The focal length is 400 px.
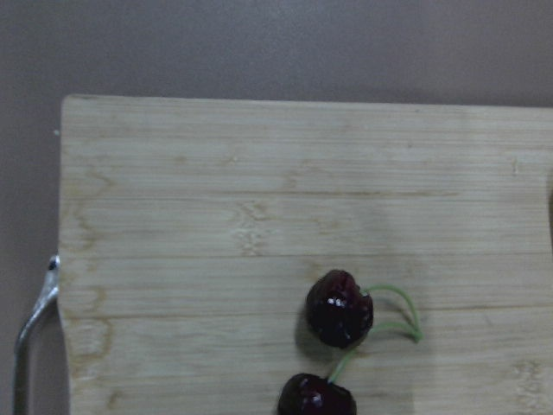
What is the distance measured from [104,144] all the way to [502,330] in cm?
18.2

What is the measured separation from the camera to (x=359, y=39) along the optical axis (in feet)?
0.604

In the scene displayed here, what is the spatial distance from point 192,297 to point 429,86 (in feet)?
0.465

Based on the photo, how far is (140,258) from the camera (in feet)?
0.511

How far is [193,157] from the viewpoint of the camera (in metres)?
0.160

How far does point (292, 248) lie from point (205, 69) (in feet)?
0.287

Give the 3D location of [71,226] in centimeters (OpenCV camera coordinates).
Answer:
(-8.0, 0.8, 15.4)

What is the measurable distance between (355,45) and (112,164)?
11.9 cm

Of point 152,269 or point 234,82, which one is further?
point 234,82

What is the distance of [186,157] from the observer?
160 mm

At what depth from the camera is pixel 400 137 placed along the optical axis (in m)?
0.170

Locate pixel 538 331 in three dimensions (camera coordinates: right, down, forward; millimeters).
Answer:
(113, 54, 172)

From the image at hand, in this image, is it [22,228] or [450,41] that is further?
[450,41]

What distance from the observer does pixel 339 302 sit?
0.472ft

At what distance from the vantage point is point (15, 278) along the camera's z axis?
0.164 meters

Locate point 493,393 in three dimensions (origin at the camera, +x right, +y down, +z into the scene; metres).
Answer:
(0.091, 0.079, 0.168)

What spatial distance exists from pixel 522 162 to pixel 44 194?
0.206 metres

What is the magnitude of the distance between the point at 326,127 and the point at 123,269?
9.9cm

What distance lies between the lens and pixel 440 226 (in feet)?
0.558

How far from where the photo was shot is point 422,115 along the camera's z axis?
0.565 feet
